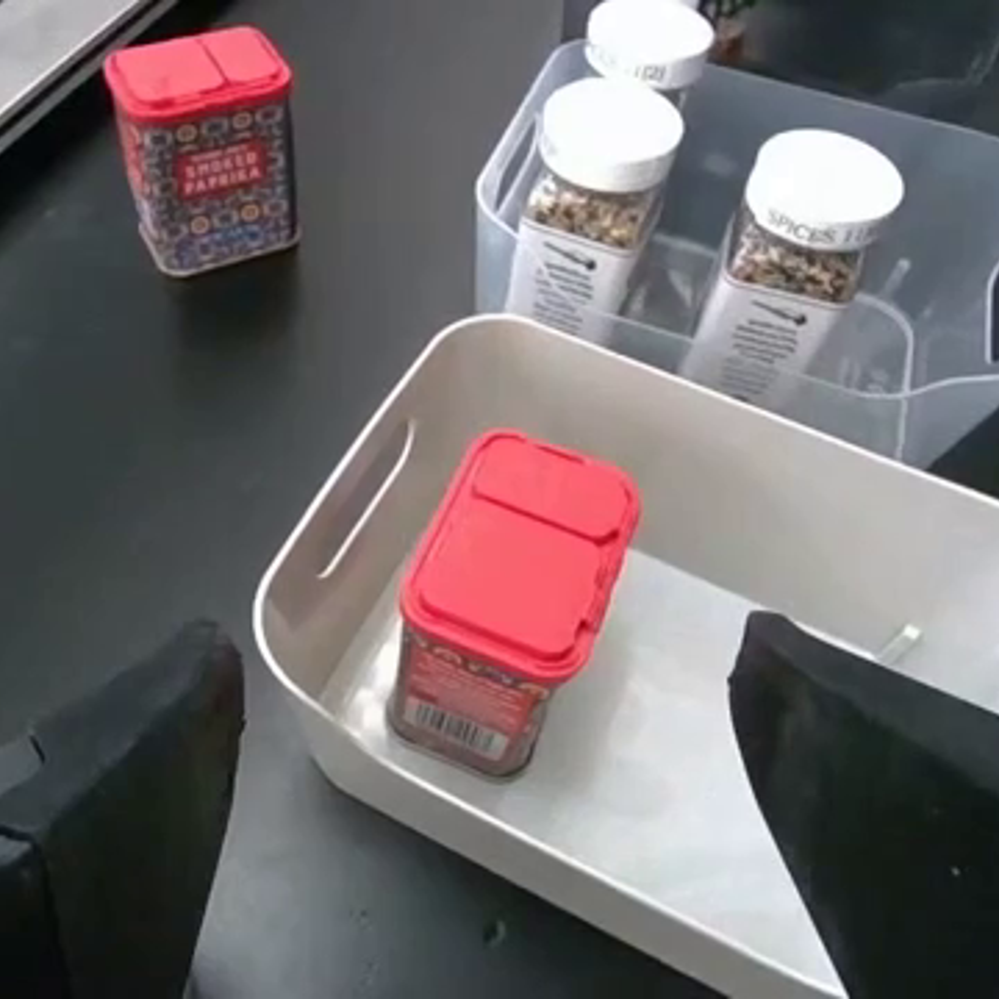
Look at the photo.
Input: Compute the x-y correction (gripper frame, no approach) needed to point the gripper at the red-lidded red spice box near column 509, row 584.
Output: To line the gripper up with the red-lidded red spice box near column 509, row 584 in its own frame, it should move 1.5cm to the right and 3.6cm down.
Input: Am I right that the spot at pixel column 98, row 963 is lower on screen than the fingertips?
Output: Yep.
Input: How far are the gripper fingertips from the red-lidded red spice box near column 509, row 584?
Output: About 10.9cm from the red-lidded red spice box near column 509, row 584.
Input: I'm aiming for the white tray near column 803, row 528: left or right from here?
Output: Right, judging by the image.
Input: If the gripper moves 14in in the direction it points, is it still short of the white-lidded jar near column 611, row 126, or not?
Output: Nope.
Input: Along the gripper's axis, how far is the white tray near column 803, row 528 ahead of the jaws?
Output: Something like 16.4cm.
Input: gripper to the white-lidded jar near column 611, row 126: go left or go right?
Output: right
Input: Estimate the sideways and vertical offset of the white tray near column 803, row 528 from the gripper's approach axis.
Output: In the gripper's own frame, pointing the fingers straight at the white tray near column 803, row 528 calls for a shift of 11.4cm to the right and 4.6cm down.
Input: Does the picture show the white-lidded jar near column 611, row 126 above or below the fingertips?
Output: In the picture, the white-lidded jar near column 611, row 126 is above the fingertips.
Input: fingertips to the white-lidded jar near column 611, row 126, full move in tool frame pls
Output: In the end effector's own frame, reaching the white-lidded jar near column 611, row 126 takes a move of 5.6cm to the right, 7.2cm up and 21.4cm forward.
